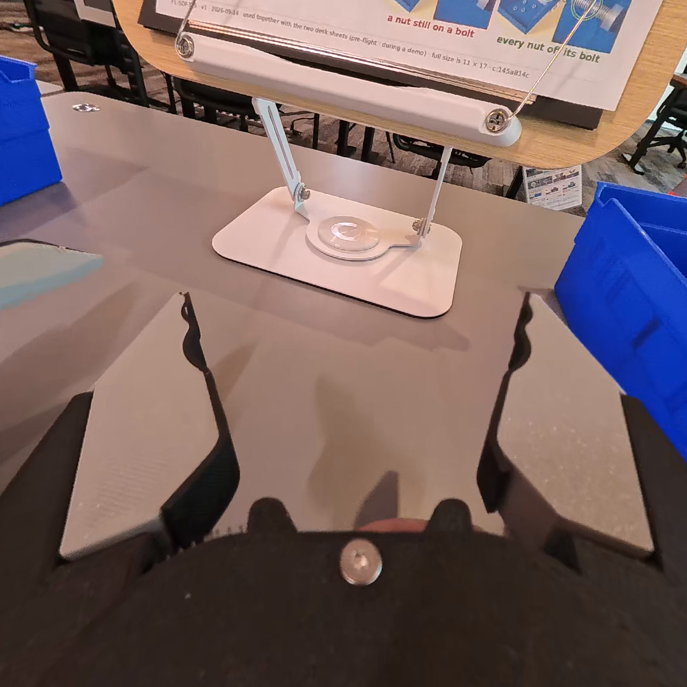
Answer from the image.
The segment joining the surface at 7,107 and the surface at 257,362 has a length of 31.6 cm.
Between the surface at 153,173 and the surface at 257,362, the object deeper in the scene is the surface at 153,173.
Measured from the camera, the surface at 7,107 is 29.9 cm away.
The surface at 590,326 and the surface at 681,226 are 12.9 cm apart.
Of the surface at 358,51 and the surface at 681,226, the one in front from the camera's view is the surface at 358,51.
